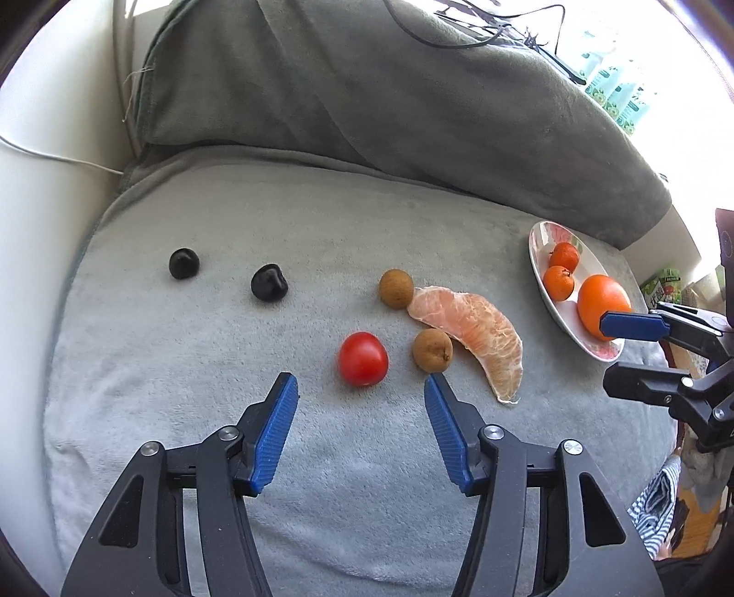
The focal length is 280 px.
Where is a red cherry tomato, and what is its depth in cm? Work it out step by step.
Location: (363, 358)
Opposite edges: (363, 331), (363, 387)
Apparent size = 387 - 331 = 56 px
Physical size ≈ 3.1 cm
Distance from the camera = focal length * physical size / apparent size = 280 * 3.1 / 56 = 15.5 cm
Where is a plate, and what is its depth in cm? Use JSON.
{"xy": [536, 248], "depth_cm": 24.3}
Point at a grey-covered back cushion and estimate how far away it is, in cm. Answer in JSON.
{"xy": [367, 92], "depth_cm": 18.2}
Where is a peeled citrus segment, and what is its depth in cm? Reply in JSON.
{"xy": [472, 331], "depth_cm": 17.8}
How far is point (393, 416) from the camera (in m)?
0.156
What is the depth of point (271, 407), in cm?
8.9
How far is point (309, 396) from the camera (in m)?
0.150
